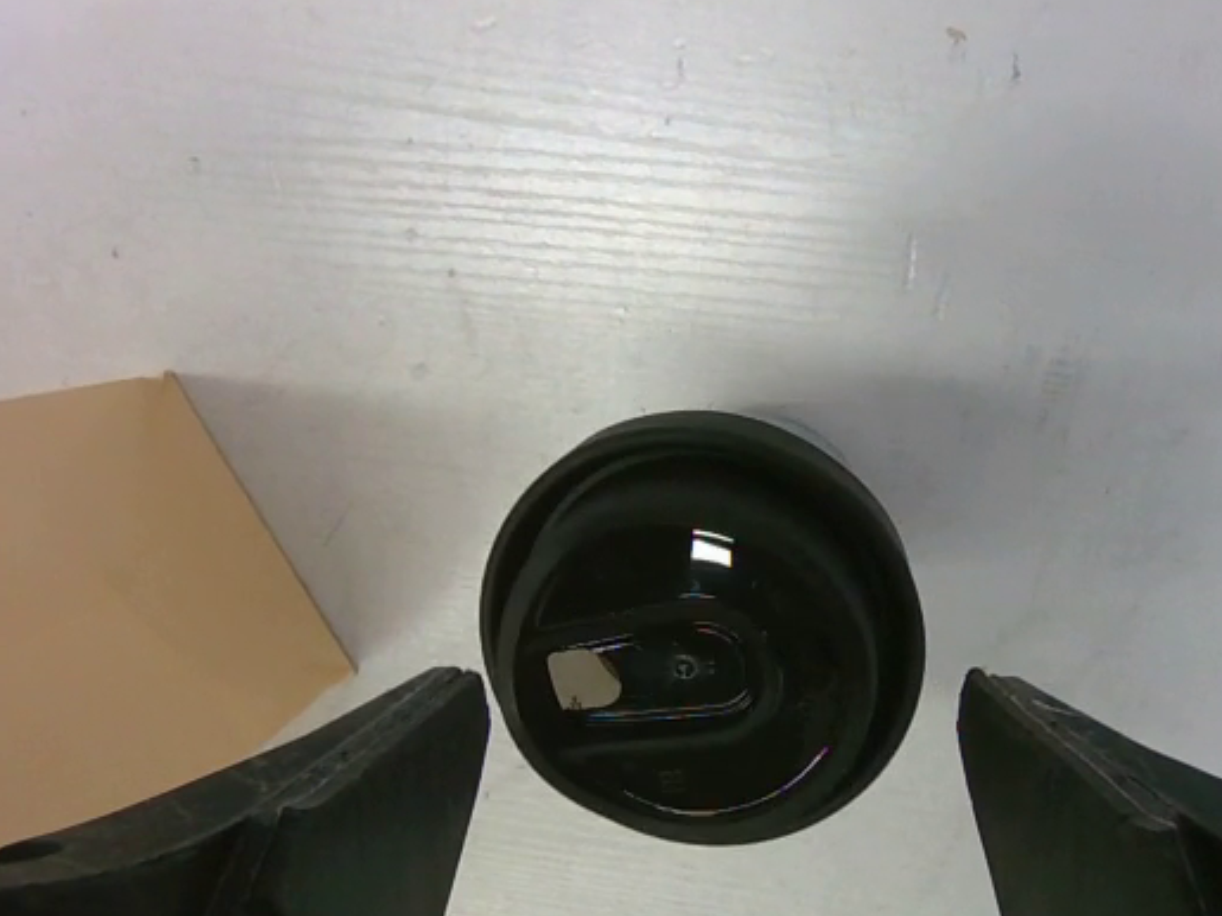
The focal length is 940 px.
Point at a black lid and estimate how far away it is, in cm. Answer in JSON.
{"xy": [705, 627], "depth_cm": 15.7}
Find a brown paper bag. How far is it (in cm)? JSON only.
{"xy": [145, 632], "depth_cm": 23.9}
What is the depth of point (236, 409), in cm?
28.5
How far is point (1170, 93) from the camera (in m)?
0.23
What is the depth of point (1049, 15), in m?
0.22
